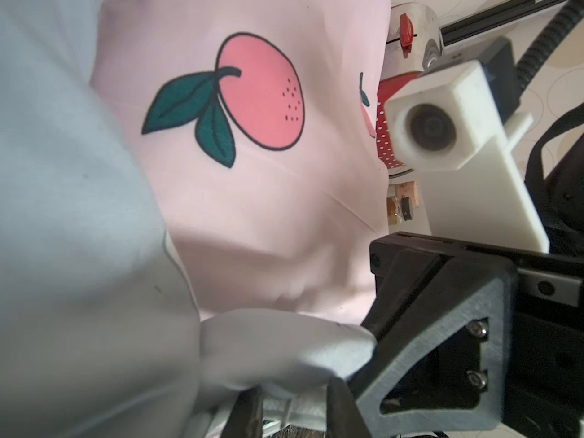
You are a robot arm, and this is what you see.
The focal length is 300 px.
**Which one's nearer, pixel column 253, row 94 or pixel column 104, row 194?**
Pixel column 104, row 194

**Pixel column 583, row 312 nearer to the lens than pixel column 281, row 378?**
No

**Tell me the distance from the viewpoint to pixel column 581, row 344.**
Approximately 0.113 metres

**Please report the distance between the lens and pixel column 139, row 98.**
Approximately 0.103 metres

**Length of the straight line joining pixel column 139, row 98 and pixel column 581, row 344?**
Approximately 0.183 metres

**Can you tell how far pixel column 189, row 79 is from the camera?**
Approximately 0.114 metres

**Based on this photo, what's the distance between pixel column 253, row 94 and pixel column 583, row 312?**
Approximately 0.156 metres

